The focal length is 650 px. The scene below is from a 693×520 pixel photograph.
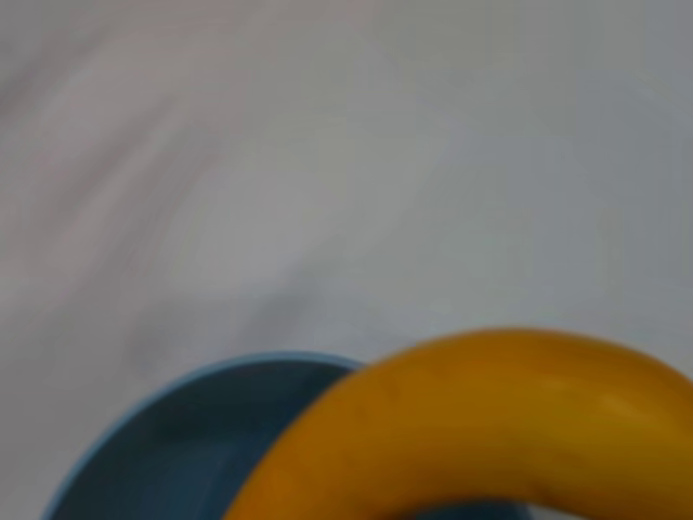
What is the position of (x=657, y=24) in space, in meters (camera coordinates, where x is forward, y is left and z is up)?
(0.303, -0.139, 0.109)

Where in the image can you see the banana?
(486, 433)

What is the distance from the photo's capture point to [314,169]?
307 millimetres

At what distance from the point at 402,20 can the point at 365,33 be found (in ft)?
0.06

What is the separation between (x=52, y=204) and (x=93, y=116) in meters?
0.05

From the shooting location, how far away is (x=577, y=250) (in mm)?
274

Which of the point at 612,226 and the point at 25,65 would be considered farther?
the point at 25,65

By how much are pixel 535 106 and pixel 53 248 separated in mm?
235

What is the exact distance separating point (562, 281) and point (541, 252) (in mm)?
15

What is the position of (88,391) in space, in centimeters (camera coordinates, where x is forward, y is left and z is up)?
(28.7, 11.5, -5.6)

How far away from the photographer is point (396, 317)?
27.6cm

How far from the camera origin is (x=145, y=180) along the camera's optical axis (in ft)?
1.05

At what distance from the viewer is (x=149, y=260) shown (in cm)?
30.6

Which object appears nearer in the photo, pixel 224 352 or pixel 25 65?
pixel 224 352

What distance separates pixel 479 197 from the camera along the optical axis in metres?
0.29

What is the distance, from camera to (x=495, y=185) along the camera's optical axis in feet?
0.95

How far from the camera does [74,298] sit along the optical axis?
305mm
